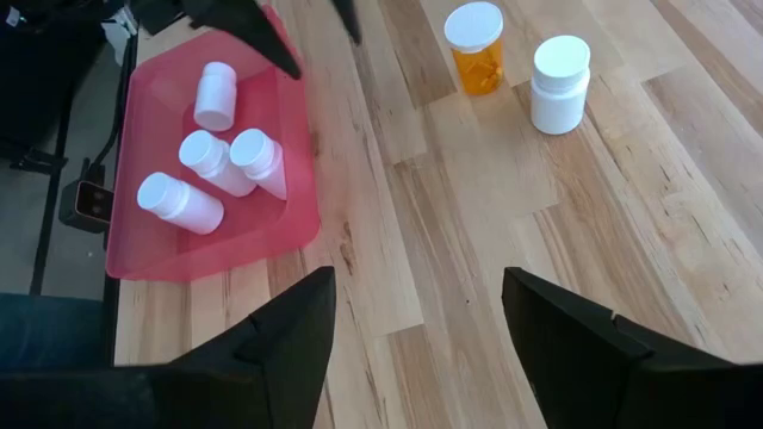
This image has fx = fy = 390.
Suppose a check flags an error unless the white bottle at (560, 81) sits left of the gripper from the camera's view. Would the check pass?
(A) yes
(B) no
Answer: B
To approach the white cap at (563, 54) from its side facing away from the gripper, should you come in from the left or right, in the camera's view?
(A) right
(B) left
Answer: A
